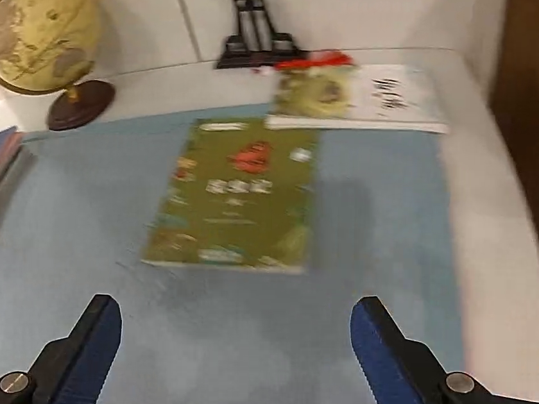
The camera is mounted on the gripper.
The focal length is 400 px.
Operator: A person stands in front of the camera, facing it. Which of their hands, right or left, is nearer to the globe?
Robot: right
Operator: Which side of the frame, left or right, is free of the globe?
Robot: right
